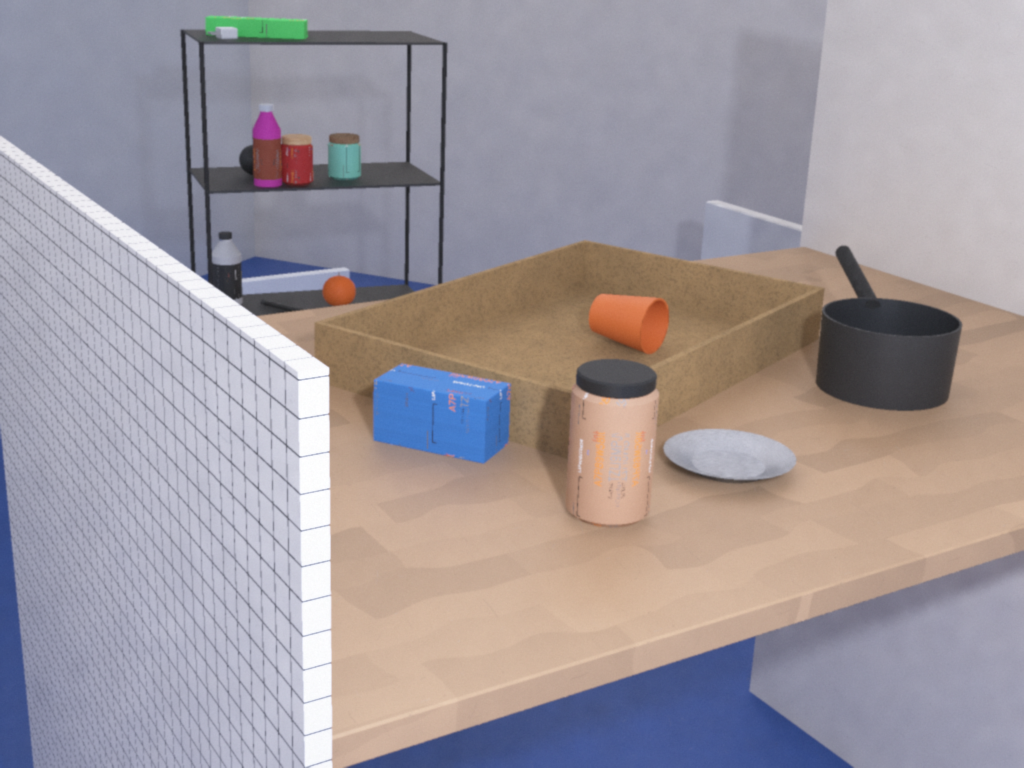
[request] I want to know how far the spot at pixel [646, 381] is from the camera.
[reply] It's about 1.24 meters away.
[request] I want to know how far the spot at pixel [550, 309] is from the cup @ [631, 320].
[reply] ~0.24 meters
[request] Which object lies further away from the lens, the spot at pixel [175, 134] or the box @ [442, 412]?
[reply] The spot at pixel [175, 134], it's more distant.
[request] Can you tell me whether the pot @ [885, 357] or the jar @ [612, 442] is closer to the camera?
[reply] The nearer one is the jar.
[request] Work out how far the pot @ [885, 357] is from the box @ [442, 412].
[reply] I'd say 0.56 meters.
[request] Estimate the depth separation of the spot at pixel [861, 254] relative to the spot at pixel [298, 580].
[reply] 1.42 meters more distance.
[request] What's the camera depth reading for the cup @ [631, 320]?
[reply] Estimated at 1.75 meters.
